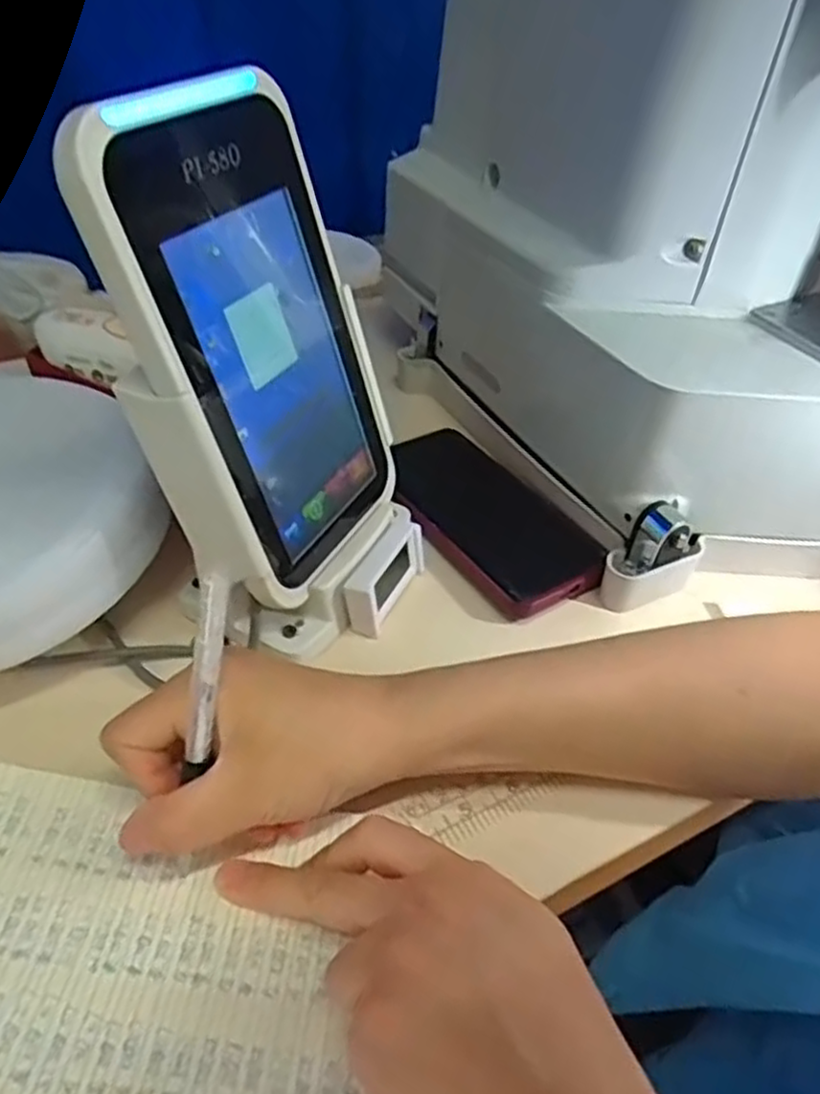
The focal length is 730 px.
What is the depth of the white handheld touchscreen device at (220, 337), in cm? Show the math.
Opposite edges: (144, 90), (301, 601)
Physical size ≈ 25.3 cm
Size in pixels = √((301 - 144)² + (601 - 90)²) = 535 px
Depth = focal length × physical size / size in pixels = 730 × 25.3 / 535 = 34.5 cm
